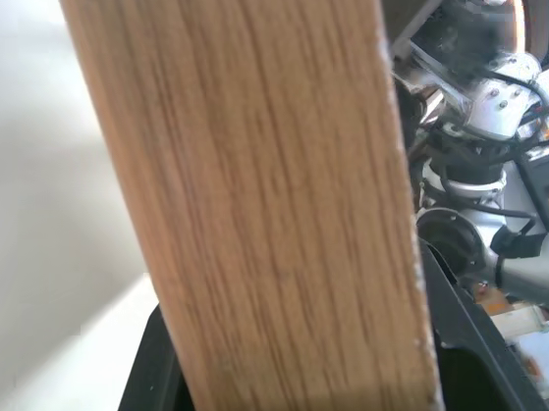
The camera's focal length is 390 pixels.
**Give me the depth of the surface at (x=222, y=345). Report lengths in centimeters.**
Roughly 5.6 cm.

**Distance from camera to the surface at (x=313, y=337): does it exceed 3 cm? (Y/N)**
Y.

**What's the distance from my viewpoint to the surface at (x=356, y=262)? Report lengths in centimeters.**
Roughly 5.5 cm.

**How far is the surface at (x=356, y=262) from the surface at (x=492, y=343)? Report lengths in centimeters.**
Roughly 3.1 cm.

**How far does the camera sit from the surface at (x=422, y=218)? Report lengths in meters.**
Roughly 0.345 m.

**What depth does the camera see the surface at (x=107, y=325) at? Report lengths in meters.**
Roughly 0.163 m.

